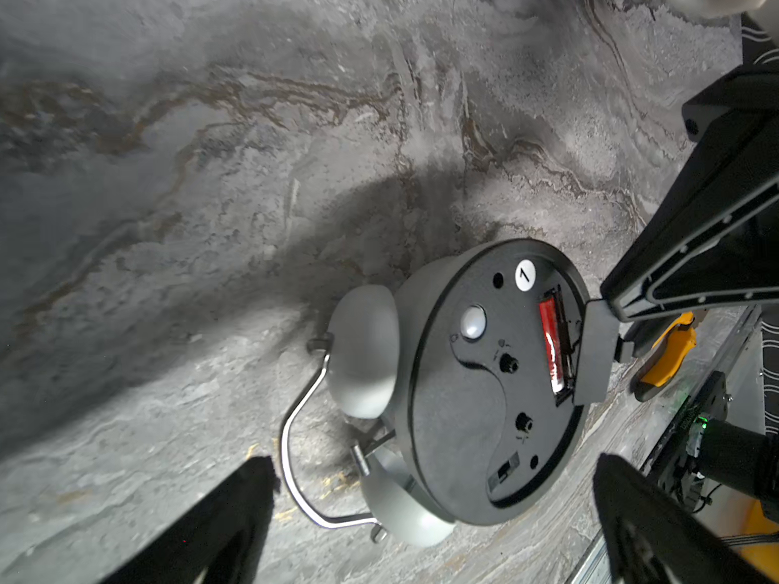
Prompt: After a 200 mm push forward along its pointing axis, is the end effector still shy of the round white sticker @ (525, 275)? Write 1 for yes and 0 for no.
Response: 0

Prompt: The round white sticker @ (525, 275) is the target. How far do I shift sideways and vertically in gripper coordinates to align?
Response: right 39 mm; up 23 mm

